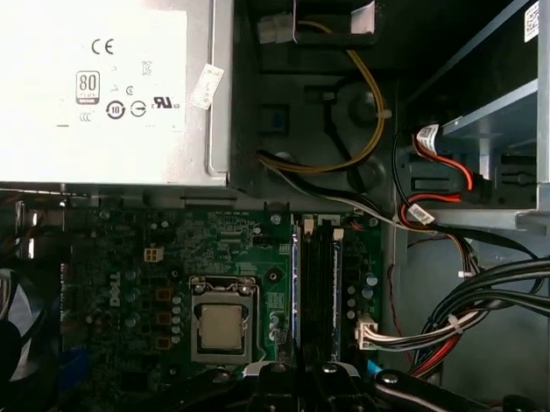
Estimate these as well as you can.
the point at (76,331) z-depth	260 mm.
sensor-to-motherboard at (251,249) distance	262 mm.
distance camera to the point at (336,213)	262 mm.
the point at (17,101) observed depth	123 mm.
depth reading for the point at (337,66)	261 mm.
